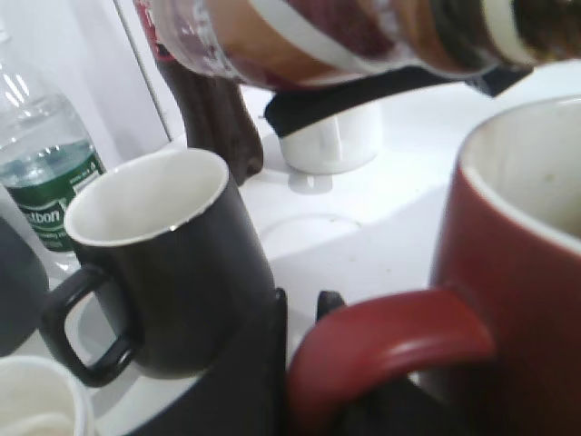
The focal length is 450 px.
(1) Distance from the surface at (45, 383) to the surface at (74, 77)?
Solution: Around 251 millimeters, point to point.
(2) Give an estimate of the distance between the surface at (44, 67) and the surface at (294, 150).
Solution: ~179 millimeters
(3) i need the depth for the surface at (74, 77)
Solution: 325 millimeters from the camera.
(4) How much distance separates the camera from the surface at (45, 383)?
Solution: Its depth is about 137 millimeters.
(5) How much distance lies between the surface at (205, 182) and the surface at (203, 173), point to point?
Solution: Roughly 4 millimeters in a straight line.
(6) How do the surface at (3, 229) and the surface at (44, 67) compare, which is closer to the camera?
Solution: The surface at (3, 229) sits closer.
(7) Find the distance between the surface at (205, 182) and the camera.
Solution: Approximately 220 millimeters.
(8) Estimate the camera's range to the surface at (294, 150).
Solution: Somewhere near 318 millimeters.
